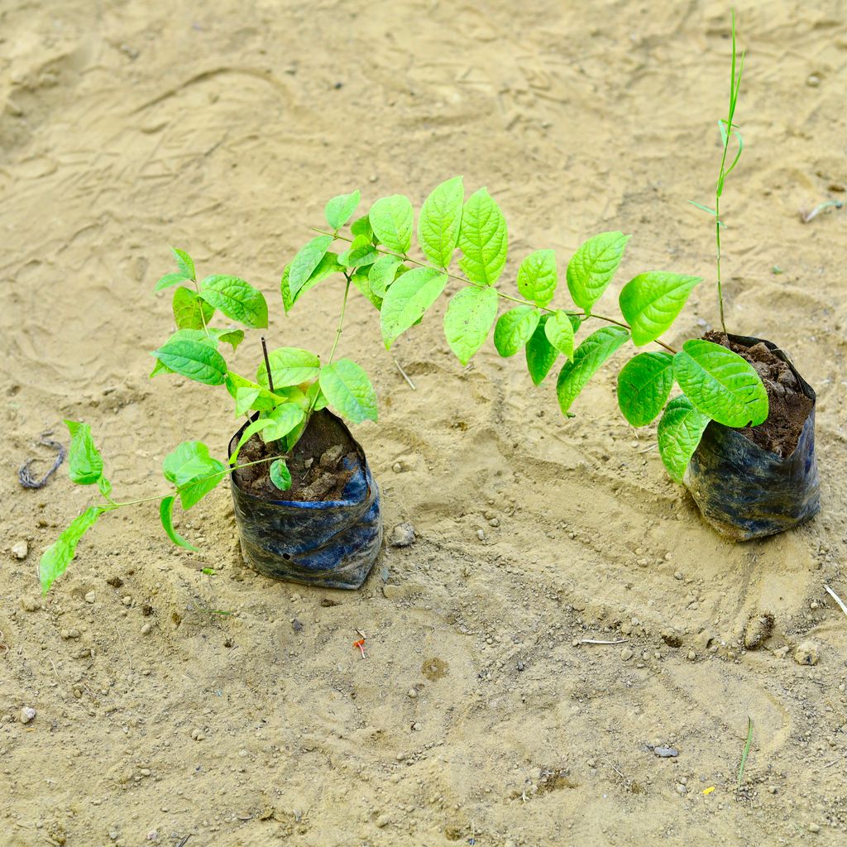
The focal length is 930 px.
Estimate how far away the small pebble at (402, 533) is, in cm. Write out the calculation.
Edge pixels: (388, 537), (416, 537)
Real size ≈ 7.5 cm
Apparent size = 416 - 388 = 28 px
Distance from the camera = focal length * real size / apparent size = 930 * 7.5 / 28 = 249.1 cm
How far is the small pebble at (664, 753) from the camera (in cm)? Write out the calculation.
Edge pixels: (653, 752), (678, 752)
Real size ≈ 5.8 cm
Apparent size = 678 - 653 = 25 px
Distance from the camera = focal length * real size / apparent size = 930 * 5.8 / 25 = 215.8 cm
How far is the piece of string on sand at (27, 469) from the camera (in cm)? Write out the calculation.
Edge pixels: (57, 440), (25, 489)
Real size ≈ 17.5 cm
Apparent size = sqrt((57 - 25)^2 + (489 - 440)^2) = 59 px
Distance from the camera = focal length * real size / apparent size = 930 * 17.5 / 59 = 275.8 cm
